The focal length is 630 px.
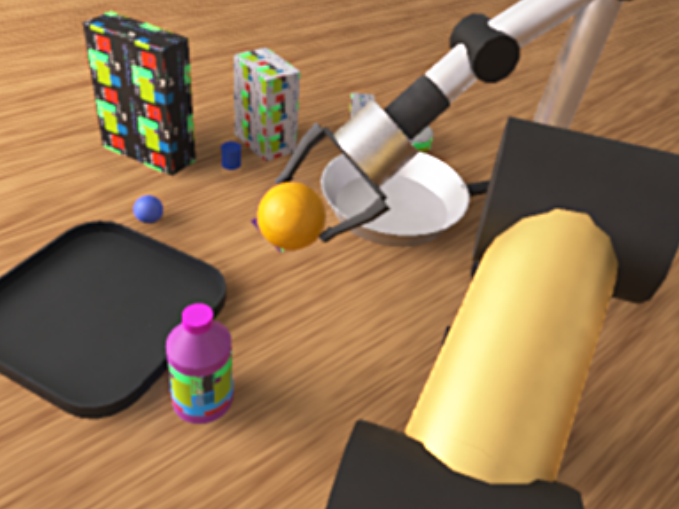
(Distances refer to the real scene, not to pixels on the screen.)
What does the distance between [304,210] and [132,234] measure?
1.118 feet

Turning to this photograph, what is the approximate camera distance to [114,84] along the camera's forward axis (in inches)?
39.47

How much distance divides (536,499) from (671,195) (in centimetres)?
18.8

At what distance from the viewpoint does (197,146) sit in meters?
1.136

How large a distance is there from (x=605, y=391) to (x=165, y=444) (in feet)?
1.739

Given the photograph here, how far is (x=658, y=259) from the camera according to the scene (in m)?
0.363

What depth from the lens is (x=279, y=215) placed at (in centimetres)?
71.0

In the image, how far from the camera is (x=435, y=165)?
1088 millimetres

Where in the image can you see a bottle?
[201, 366]

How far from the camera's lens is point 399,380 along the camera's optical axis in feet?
2.609

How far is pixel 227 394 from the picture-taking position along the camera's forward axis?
727 mm

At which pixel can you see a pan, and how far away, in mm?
(410, 199), 1064 mm

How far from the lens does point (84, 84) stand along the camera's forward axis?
126.6 centimetres

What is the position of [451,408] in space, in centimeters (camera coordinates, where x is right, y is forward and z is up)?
(5.5, 31.8, -7.5)

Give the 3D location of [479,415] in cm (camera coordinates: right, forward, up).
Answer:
(6.7, 30.9, -7.6)

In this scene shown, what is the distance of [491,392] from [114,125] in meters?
0.918

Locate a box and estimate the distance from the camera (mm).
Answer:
(142, 91), 979 mm

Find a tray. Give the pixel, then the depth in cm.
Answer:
(87, 316), 82.5 cm

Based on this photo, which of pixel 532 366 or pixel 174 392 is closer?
pixel 532 366
